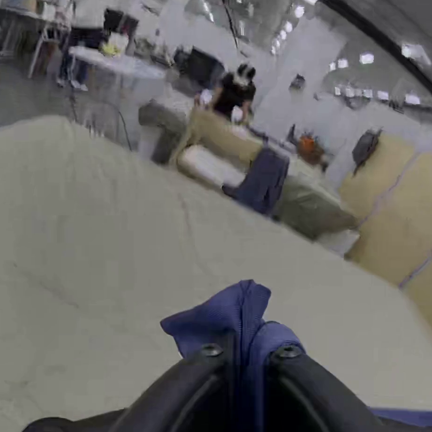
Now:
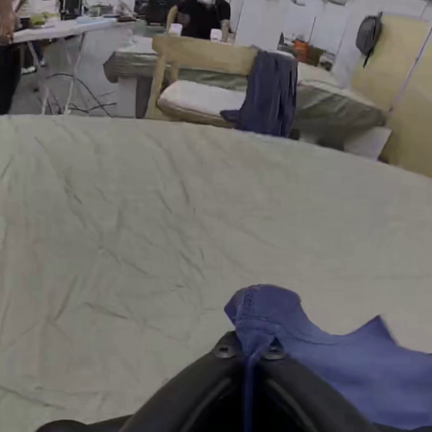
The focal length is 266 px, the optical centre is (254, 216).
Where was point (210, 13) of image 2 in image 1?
[239, 93]
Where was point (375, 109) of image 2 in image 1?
[350, 215]
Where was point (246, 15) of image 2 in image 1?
[268, 101]
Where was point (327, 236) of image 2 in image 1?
[272, 284]
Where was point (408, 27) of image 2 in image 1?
[399, 149]
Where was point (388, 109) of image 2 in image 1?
[362, 218]
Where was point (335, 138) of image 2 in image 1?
[310, 229]
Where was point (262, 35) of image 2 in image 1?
[277, 123]
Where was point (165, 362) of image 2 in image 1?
[157, 310]
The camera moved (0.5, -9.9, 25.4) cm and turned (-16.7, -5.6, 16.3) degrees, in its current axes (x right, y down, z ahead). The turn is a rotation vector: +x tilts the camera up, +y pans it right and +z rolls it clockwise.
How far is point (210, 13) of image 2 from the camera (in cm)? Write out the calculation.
Same point in image 1: (239, 93)
Lens distortion: too large to triangulate
Depth by eye ≈ 223.2 cm
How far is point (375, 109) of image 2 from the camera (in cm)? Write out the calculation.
Same point in image 1: (350, 215)
Lens distortion: too large to triangulate
Depth by eye ≈ 175.9 cm
